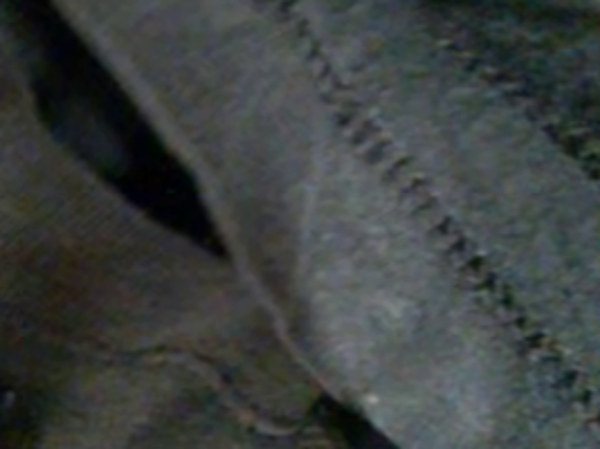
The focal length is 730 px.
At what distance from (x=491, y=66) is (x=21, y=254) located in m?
0.06

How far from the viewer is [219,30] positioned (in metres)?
0.08

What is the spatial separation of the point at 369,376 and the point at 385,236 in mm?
16

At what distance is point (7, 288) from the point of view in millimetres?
83

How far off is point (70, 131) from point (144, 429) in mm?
38

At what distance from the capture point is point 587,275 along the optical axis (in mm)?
83

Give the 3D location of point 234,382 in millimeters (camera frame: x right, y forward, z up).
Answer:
(-8, 90, -19)

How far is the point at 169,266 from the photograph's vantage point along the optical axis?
0.08m

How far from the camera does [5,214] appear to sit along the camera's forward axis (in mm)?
81

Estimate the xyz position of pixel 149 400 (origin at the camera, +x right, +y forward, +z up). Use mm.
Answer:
(-19, 90, -22)

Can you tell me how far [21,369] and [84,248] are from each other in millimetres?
18

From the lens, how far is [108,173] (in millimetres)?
82

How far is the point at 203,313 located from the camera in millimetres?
86

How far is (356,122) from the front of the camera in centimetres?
7.8

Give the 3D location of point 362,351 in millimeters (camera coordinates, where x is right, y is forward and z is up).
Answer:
(6, 85, -14)

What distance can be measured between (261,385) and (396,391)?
15 mm

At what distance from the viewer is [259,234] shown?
8.2 centimetres
